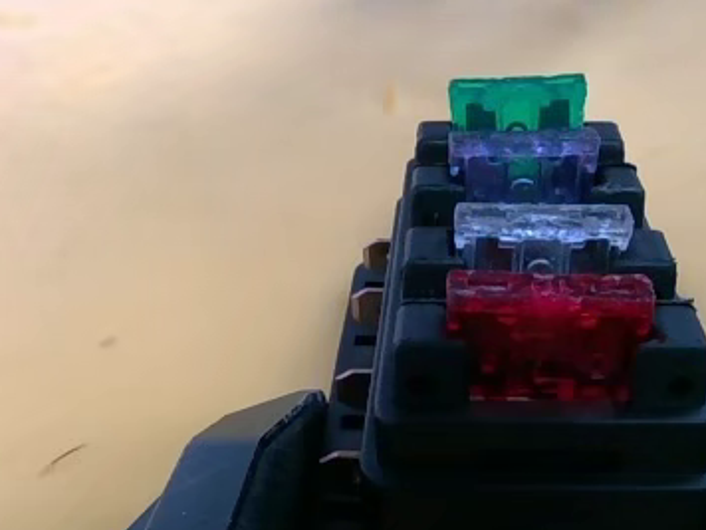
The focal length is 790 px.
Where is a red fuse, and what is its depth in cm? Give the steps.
Pixel: (546, 334)
Edge pixels: (451, 335), (649, 335)
Apparent span = 649 - 451 = 198 px
Physical span: about 1.9 cm
Distance from the camera = focal length * physical span / apparent span = 790 * 1.9 / 198 = 7.6 cm
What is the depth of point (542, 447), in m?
0.077
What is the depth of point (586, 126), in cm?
12.7
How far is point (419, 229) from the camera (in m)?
0.099
